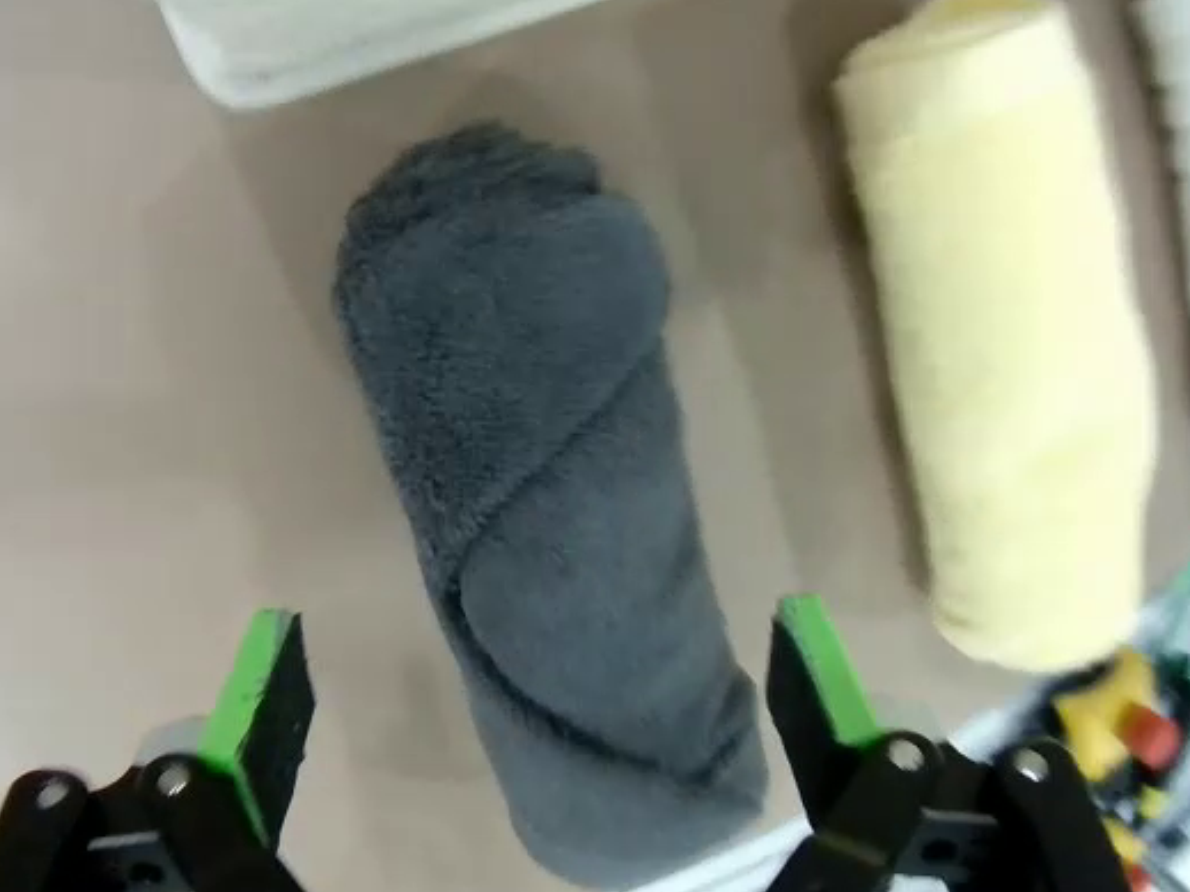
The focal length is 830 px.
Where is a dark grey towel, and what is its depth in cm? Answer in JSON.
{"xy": [528, 494], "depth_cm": 17.6}
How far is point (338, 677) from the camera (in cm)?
25.3
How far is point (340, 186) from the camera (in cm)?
22.4
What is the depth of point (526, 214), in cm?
16.6
